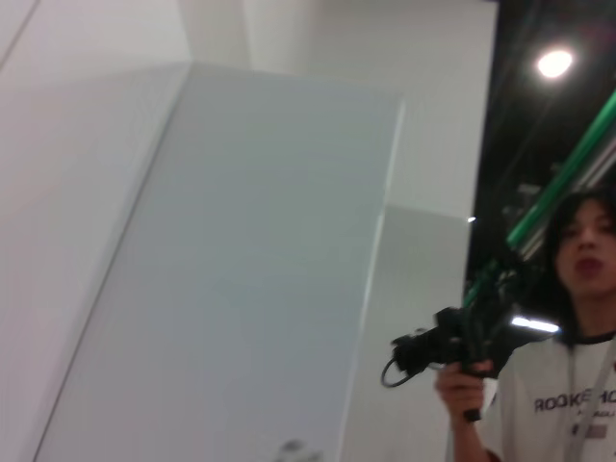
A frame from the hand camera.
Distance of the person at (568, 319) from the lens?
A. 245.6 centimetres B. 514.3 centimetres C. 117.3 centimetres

C

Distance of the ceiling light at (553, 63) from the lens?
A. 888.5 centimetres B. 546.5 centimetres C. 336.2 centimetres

C

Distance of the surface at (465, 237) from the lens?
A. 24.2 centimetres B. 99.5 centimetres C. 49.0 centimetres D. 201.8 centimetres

D

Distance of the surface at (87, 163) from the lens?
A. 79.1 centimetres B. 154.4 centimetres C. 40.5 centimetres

A

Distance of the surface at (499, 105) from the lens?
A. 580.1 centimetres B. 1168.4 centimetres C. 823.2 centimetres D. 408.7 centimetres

D

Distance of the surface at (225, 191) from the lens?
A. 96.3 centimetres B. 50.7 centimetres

A

